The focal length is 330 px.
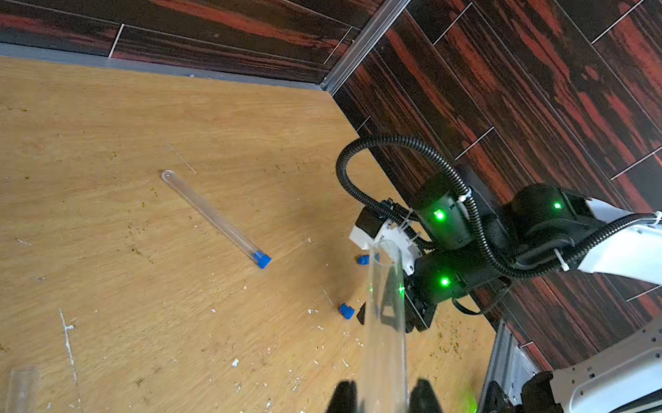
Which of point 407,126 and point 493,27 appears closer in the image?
point 493,27

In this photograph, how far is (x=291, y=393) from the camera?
38.4cm

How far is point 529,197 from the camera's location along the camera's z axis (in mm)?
314

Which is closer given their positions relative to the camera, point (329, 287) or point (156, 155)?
point (156, 155)

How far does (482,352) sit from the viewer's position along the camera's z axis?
0.68m

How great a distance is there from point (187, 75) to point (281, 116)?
0.551 ft

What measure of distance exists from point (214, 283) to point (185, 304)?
0.125ft

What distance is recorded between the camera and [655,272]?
0.28 m

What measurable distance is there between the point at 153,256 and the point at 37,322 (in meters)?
0.10

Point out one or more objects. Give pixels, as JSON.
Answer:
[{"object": "clear test tube", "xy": [386, 318]}]

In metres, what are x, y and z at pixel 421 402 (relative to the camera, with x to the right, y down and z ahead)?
(0.023, 0.046, 0.081)

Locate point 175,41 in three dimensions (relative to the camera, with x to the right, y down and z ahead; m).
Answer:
(-0.220, -0.226, 0.527)

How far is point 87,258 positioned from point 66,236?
0.03m

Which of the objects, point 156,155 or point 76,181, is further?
point 156,155

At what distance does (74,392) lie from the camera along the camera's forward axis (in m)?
0.28

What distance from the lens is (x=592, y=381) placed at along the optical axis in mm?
409

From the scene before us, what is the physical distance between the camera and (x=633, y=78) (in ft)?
1.80

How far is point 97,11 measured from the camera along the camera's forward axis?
0.43 metres
